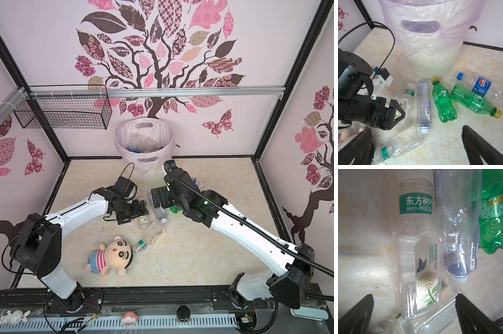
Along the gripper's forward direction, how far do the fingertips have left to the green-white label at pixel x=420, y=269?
19 mm

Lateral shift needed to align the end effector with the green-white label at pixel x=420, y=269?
Right by 8 mm

